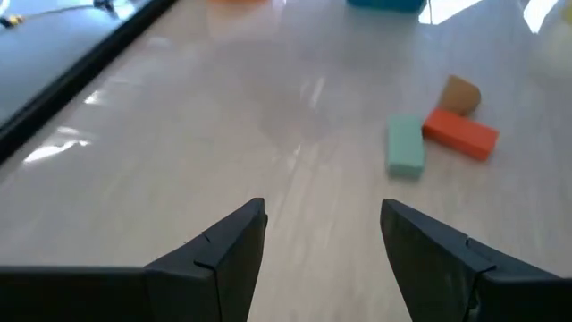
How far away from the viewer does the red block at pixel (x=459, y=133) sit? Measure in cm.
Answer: 26.0cm, roughly.
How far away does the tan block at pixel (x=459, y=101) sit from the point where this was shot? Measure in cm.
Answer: It's 27.5cm away.
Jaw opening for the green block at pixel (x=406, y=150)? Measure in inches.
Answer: Around 1.2in across.
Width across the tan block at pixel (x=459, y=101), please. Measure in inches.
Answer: About 1.3in, judging by the image.
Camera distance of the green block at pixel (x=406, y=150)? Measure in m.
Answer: About 0.253m.
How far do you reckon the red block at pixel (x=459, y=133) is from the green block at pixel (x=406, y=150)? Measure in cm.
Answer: 5.5cm
